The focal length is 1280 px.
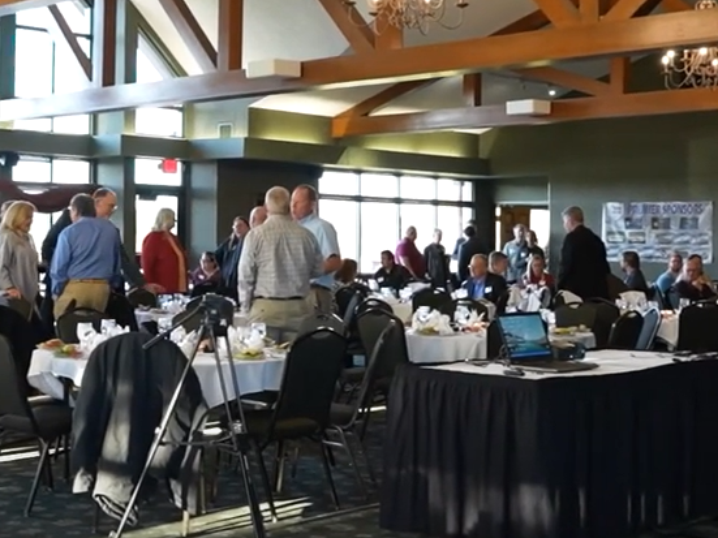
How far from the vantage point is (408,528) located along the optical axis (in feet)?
18.0

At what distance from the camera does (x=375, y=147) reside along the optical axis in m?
18.9

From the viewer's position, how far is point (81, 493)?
5477 mm

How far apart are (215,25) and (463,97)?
13.1ft

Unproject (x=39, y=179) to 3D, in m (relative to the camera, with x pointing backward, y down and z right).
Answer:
(-16.14, -1.14, -4.03)

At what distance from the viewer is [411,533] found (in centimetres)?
549

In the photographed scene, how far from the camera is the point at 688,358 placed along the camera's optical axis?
5.91 metres

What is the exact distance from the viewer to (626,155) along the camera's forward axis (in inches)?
735

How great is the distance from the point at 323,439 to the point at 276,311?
1.25m

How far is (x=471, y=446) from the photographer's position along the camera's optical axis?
520 cm

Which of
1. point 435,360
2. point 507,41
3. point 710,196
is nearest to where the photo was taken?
point 435,360

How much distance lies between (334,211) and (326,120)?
5.71 ft

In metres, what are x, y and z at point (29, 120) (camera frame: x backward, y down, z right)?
(-15.67, -1.82, -4.05)

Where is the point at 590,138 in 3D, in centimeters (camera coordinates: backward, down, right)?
(-1903, -194, 345)

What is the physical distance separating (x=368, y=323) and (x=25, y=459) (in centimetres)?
213

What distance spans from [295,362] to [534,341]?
1.05m

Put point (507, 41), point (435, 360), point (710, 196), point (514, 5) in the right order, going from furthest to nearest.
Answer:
point (710, 196) → point (514, 5) → point (507, 41) → point (435, 360)

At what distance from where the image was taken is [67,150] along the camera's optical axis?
1599 centimetres

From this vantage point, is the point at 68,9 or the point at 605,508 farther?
the point at 68,9

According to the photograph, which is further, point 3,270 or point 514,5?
point 514,5

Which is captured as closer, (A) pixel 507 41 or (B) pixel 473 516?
(B) pixel 473 516

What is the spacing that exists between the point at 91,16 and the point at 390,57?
626 centimetres

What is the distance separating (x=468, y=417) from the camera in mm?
5195
